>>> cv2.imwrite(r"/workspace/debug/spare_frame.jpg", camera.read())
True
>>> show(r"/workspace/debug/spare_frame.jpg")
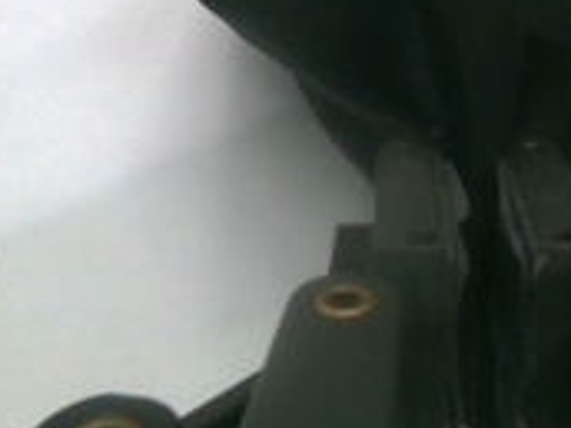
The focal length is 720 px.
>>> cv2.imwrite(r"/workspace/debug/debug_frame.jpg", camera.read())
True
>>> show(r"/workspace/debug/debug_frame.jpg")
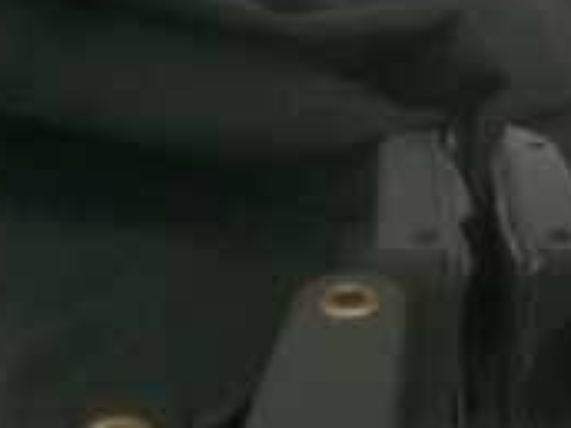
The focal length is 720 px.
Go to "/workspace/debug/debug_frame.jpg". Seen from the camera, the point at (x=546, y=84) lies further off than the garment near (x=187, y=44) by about 0.05 meters.
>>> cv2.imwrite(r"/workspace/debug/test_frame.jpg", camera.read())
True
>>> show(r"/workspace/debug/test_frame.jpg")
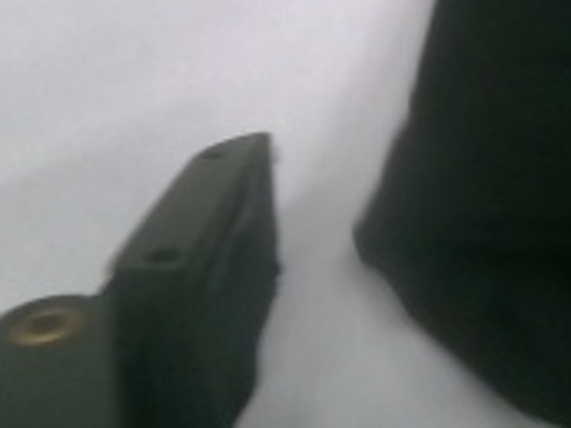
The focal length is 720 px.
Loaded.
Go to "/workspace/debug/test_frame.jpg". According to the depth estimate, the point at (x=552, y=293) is 0.11 meters from the camera.
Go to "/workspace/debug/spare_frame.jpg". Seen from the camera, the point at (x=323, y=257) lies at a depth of 0.14 meters.
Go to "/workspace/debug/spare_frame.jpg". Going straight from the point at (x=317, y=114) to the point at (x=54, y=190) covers 0.05 meters.
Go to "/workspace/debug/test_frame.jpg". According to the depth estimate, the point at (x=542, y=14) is 0.14 meters from the camera.
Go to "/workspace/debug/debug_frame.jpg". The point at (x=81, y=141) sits 0.17 meters from the camera.
